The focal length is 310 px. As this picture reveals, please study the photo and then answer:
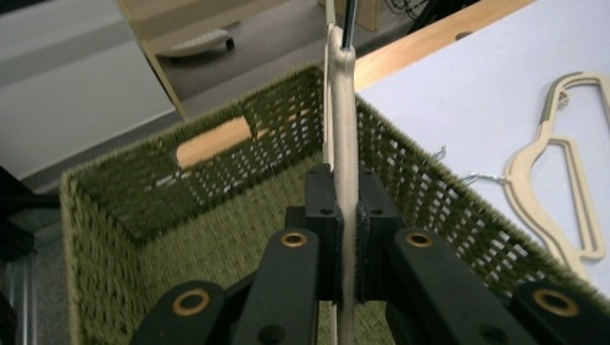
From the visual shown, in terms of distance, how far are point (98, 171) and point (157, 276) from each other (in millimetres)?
120

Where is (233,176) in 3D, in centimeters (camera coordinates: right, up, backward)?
(-8.2, -0.4, -35.8)

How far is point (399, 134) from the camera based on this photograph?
9.67 inches

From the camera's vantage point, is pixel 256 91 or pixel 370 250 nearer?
pixel 370 250

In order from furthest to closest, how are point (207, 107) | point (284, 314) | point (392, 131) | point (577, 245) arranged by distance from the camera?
point (207, 107) → point (577, 245) → point (392, 131) → point (284, 314)

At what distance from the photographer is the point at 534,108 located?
408 millimetres

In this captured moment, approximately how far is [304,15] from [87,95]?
4.557 feet

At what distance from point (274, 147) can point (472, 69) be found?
13.28 inches

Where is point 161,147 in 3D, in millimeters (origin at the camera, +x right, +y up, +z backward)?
(-135, 24, -292)

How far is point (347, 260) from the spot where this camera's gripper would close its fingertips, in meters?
0.035

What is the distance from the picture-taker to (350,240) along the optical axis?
0.083 metres

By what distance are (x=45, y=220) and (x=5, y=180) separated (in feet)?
0.814

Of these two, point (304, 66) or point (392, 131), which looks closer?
point (392, 131)

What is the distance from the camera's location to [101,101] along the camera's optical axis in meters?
1.197

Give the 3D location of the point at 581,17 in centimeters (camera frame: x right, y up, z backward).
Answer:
(46.6, 26.1, -52.4)

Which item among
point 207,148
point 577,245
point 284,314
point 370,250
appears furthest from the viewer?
point 207,148

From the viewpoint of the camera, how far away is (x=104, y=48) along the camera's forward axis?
1.117 meters

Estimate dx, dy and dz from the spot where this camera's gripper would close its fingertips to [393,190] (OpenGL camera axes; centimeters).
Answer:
(7.3, -0.9, -18.0)

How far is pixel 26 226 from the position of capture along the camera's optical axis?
1.197 m

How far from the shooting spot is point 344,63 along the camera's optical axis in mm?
87

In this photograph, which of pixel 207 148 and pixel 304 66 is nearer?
pixel 304 66

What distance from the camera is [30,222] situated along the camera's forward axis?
121.1cm

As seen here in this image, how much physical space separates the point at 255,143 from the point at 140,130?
1224 millimetres

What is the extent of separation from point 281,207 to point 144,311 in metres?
0.163

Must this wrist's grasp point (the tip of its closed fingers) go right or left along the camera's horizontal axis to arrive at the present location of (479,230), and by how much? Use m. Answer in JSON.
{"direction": "right", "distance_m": 0.109}

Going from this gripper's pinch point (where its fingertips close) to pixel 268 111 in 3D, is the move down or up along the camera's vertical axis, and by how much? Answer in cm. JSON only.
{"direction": "up", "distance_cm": 7.2}

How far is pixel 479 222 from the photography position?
0.680 ft
